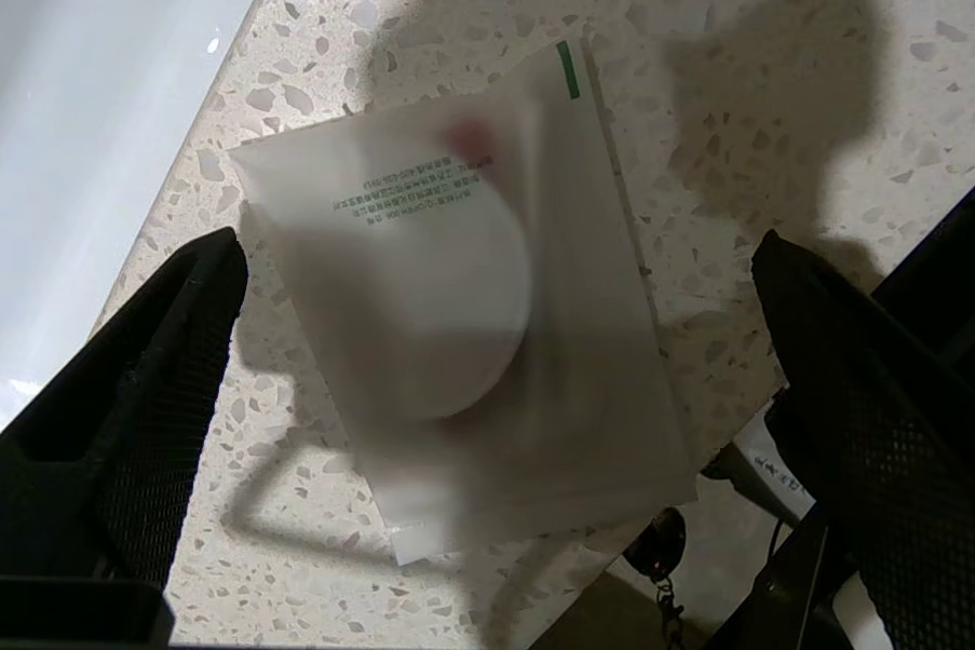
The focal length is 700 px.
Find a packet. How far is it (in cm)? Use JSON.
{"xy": [436, 204], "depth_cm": 12.3}
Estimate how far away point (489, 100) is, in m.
0.118
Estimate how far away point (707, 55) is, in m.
0.121
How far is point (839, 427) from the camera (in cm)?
10.1
